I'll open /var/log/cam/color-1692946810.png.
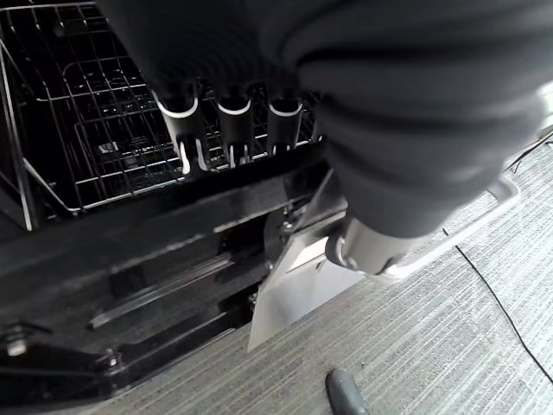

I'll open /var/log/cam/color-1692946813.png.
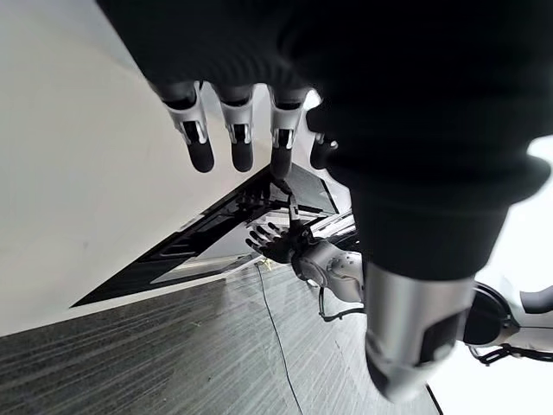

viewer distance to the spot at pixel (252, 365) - 107 centimetres
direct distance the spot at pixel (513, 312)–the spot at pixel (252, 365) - 98 centimetres
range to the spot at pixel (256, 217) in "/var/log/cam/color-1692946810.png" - 12 centimetres
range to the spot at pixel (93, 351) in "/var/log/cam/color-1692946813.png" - 67 centimetres
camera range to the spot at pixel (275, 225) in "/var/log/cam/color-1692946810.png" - 13 centimetres
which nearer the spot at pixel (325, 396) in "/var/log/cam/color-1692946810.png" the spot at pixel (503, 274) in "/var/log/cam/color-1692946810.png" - The spot at pixel (325, 396) in "/var/log/cam/color-1692946810.png"
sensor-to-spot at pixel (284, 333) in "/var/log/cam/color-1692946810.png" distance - 61 centimetres
